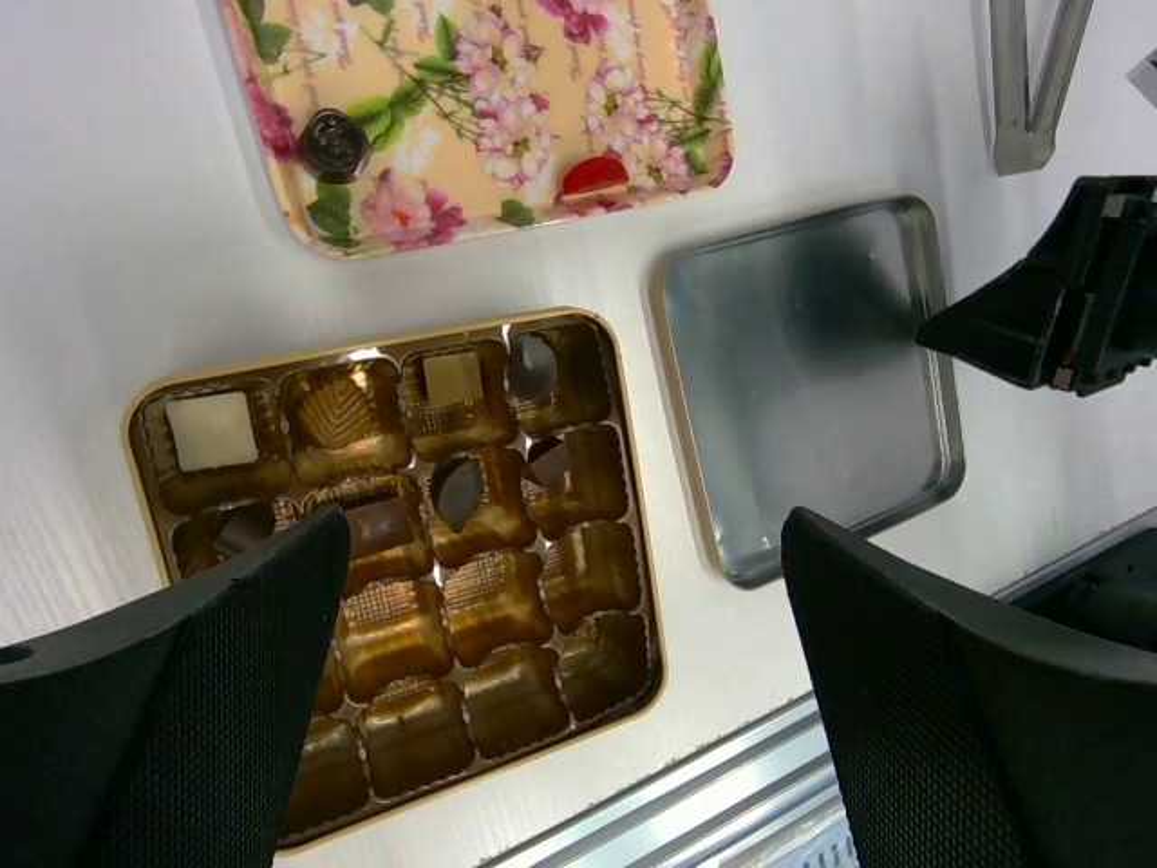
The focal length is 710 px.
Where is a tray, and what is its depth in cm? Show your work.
Pixel: (496, 637)
Endpoints: (361, 346), (442, 789)
Apparent span = √((442 - 361)² + (789 - 346)²) = 450 px
Physical span ≈ 17.7 cm
Distance from the camera = focal length × physical span / apparent span = 710 × 17.7 / 450 = 27.9 cm
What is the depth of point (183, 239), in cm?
27.4
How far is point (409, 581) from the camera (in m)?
0.29
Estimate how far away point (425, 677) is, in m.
0.28
